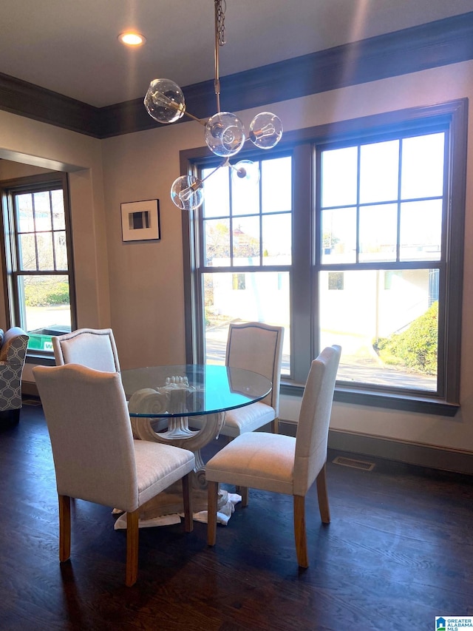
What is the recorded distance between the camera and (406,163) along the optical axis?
3.11m

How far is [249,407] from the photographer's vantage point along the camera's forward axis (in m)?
3.06

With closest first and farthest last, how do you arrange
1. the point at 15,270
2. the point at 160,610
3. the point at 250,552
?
the point at 160,610 < the point at 250,552 < the point at 15,270

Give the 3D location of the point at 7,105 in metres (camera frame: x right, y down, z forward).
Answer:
(-1.77, -1.62, 3.51)

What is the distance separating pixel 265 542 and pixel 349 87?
294 centimetres

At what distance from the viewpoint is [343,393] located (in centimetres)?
341

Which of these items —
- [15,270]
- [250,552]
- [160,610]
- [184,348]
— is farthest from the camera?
[15,270]

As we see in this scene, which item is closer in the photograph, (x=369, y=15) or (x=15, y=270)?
(x=369, y=15)

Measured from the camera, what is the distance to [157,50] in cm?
304

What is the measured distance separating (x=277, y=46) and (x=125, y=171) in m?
1.83

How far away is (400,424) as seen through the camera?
10.5 feet

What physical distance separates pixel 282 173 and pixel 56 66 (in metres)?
1.81

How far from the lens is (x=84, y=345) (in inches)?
125

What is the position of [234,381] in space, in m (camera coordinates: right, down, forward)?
(-0.01, 0.40, 2.77)

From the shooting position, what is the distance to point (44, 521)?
8.46 feet

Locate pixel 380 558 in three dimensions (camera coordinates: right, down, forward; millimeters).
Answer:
(695, 1169, 2189)

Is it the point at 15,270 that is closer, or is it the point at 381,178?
the point at 381,178

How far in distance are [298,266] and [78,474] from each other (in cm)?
218

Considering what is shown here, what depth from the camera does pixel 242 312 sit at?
3891 mm

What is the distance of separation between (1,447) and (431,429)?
329 cm

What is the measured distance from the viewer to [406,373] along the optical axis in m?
3.26

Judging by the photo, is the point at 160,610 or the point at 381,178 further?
the point at 381,178

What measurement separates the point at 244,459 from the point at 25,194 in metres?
4.27
